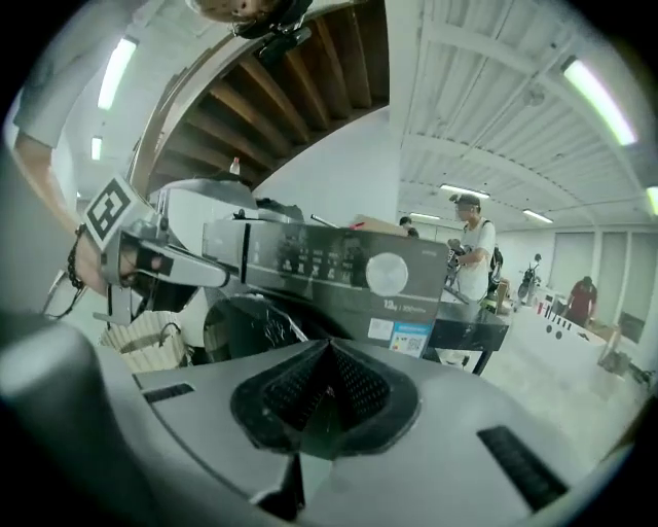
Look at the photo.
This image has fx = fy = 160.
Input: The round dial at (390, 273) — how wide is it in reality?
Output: My estimate is 0.065 m.
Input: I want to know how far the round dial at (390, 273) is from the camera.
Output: Its depth is about 0.228 m.
